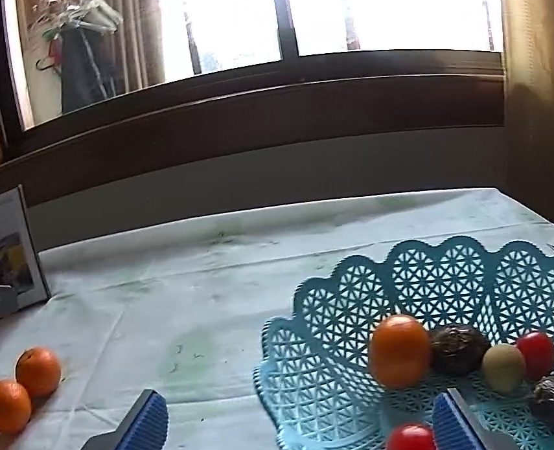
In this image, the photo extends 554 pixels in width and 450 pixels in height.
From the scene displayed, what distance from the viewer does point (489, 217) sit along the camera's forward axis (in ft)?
1.401

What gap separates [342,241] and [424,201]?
15.0 centimetres

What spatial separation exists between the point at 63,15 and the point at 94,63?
30.3 cm

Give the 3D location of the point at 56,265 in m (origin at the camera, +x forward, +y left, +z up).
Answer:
(0.486, 0.302, -0.044)

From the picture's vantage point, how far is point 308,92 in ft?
2.458

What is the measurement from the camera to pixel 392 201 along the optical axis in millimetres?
491

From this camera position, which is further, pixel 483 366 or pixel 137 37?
pixel 137 37

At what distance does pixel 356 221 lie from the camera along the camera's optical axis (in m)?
0.463

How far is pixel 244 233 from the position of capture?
0.478m

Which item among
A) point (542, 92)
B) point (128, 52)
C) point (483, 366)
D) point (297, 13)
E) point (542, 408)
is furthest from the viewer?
point (128, 52)

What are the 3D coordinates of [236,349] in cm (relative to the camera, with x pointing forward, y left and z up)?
(27.3, 3.0, -8.8)

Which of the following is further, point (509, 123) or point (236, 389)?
point (509, 123)

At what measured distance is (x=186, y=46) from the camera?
6.956ft

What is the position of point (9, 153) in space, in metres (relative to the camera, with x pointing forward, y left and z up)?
(0.846, 0.681, 0.211)

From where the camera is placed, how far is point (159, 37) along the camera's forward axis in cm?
206.2

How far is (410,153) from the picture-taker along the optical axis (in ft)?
2.555

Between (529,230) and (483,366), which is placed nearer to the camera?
(483,366)

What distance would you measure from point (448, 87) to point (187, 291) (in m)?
0.678

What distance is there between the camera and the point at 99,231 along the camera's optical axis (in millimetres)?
803

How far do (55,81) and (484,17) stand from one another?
170.2 centimetres

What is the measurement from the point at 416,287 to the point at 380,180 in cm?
56.8

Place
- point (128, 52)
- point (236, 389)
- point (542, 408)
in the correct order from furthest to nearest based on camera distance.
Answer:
point (128, 52)
point (236, 389)
point (542, 408)

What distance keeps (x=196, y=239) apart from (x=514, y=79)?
0.709 meters
